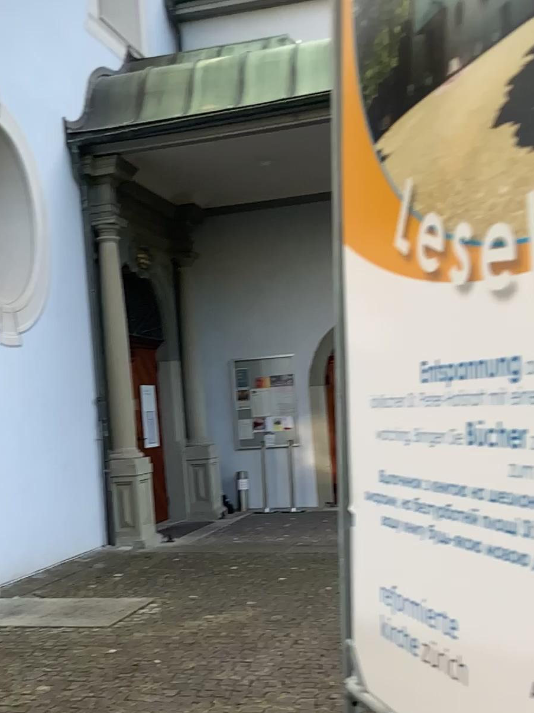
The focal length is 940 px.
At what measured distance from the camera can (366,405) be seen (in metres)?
1.05

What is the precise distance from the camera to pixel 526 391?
2.59 feet

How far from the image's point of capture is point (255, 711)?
429 cm

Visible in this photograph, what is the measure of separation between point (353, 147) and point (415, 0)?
0.18 meters

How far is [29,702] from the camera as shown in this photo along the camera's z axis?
465 cm

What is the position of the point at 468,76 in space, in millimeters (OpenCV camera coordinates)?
(179, -248, 865)

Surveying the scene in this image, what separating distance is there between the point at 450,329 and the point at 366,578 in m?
0.33

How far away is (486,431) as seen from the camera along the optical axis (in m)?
0.85

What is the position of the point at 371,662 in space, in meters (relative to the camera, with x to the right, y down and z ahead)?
(0.12, 0.35, 1.05)

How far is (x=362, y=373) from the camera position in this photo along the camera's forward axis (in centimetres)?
106

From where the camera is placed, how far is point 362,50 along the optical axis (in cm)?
107

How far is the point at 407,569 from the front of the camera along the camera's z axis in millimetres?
979

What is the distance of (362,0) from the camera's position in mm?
1084

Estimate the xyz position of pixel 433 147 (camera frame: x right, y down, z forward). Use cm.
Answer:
(16, -20, 92)
